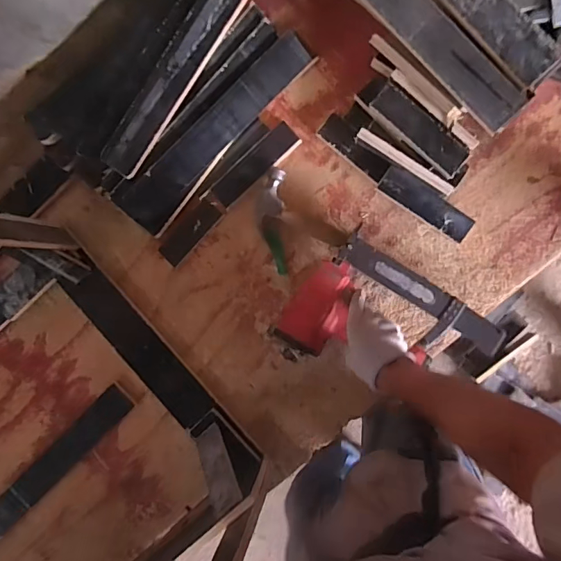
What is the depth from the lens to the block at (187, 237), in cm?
82.1
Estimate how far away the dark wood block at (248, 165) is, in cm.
79.3
